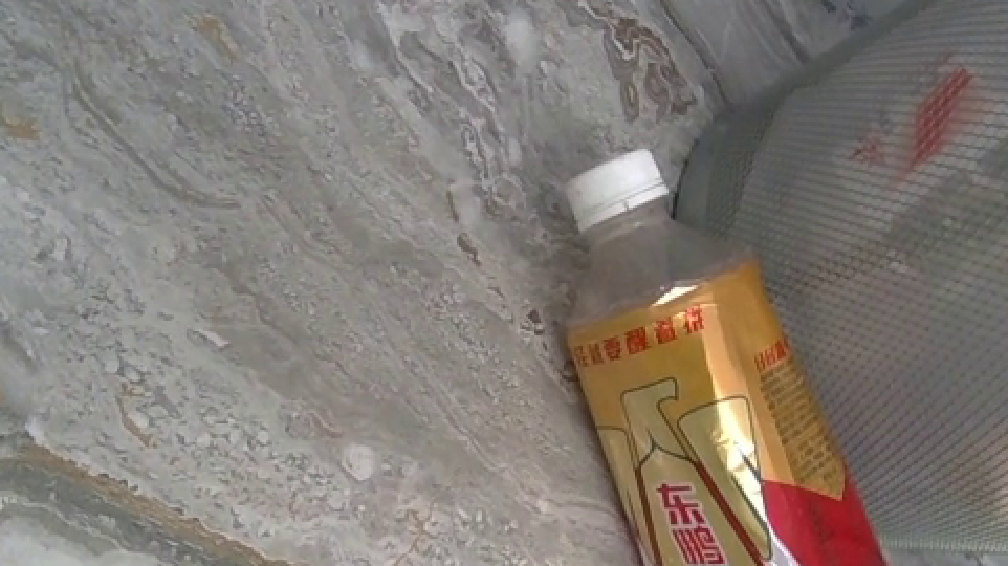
> Is the white cap at pixel [625, 183] or the bottle longer in real life?
1) the white cap 2) the bottle
2) the bottle
> To get the white cap at pixel [625, 183] to the bottle, which way does it have to go in the frame: down or up?
1) up 2) down
2) down
> Which way should someone move the bottle so it appears centred left-to-right in the photo, with the camera unchanged?
1) right 2) left
2) left
